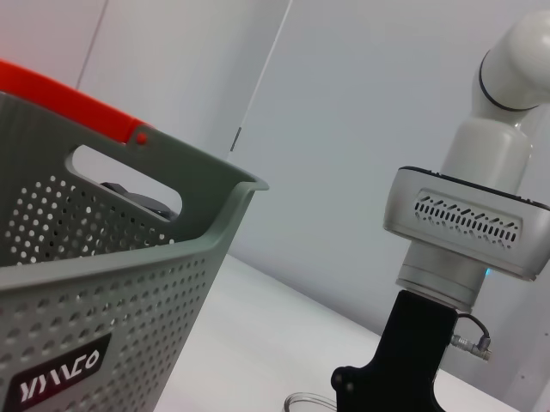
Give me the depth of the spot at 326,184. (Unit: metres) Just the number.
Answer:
0.832
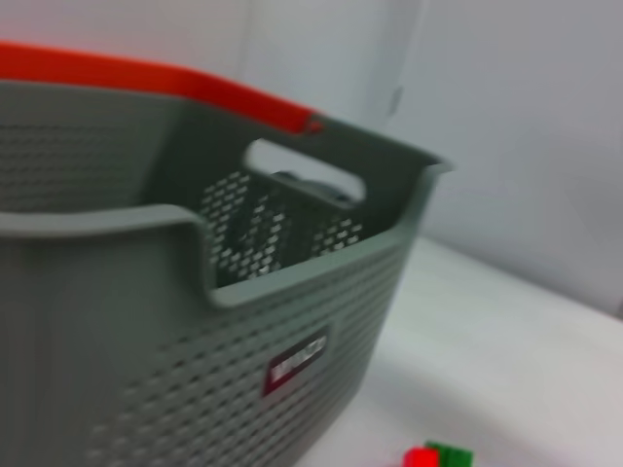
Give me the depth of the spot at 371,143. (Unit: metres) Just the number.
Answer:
0.441
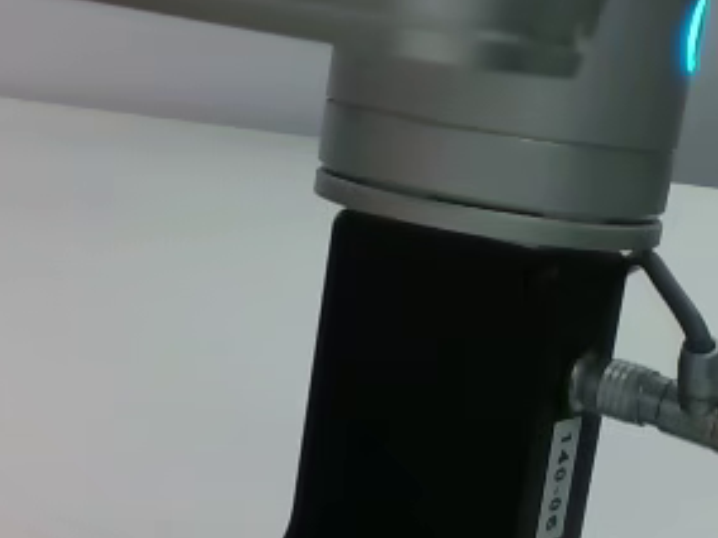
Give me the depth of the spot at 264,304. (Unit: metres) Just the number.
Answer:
0.585
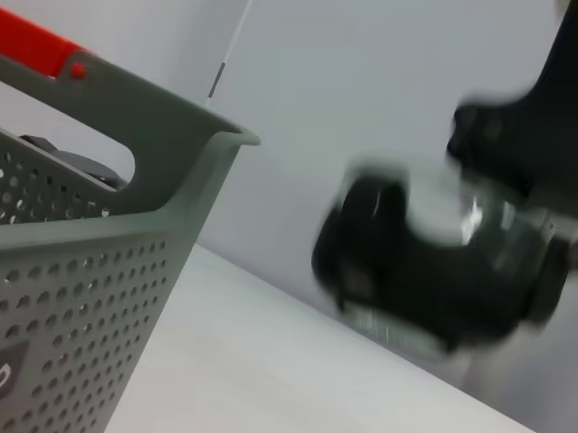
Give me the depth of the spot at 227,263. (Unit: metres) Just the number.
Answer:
0.846
